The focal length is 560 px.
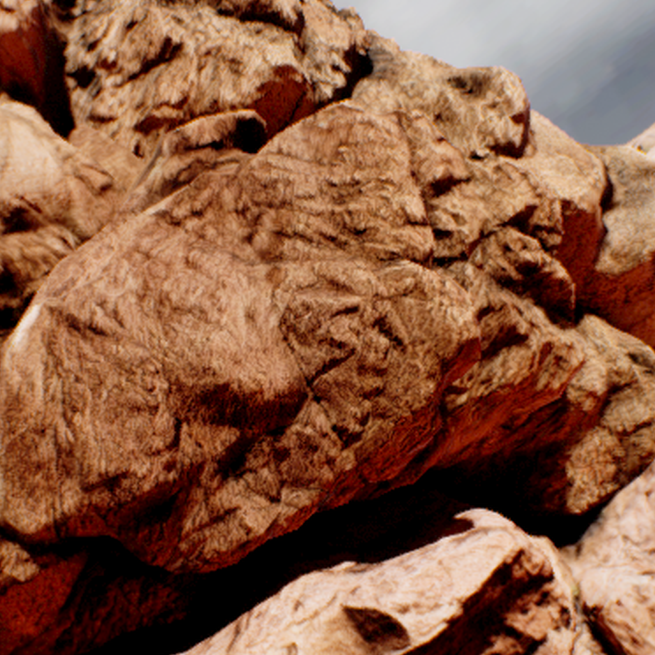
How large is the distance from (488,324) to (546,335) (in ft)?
5.82

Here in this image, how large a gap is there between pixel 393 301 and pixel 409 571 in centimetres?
542

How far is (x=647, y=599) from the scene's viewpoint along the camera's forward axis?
12792mm

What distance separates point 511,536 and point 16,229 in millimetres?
13669

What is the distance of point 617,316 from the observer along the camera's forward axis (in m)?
17.9

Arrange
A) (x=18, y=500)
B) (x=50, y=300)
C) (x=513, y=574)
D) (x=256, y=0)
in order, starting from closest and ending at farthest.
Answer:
(x=18, y=500)
(x=50, y=300)
(x=513, y=574)
(x=256, y=0)

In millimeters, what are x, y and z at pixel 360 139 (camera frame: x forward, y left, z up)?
(12593, -677, 3979)

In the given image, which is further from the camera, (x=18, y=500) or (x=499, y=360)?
(x=499, y=360)

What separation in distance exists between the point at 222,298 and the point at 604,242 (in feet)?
37.8

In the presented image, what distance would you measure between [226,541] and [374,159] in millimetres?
8437

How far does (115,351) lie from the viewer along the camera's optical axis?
34.3 ft

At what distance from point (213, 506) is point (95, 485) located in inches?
87.6

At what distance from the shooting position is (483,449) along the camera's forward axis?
1581cm

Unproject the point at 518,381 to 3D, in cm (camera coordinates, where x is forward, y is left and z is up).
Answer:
(1341, -448, -132)

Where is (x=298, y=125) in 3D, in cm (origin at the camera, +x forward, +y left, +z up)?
(1352, 70, 461)

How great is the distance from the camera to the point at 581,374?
15.9m

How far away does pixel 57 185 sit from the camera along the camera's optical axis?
45.8ft

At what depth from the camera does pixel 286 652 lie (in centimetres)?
982

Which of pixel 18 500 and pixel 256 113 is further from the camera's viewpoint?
pixel 256 113

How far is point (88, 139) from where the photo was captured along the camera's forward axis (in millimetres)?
17116

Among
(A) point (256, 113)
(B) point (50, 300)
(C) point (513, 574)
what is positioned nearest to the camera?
(B) point (50, 300)

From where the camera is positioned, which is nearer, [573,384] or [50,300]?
[50,300]

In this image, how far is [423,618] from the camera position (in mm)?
10304
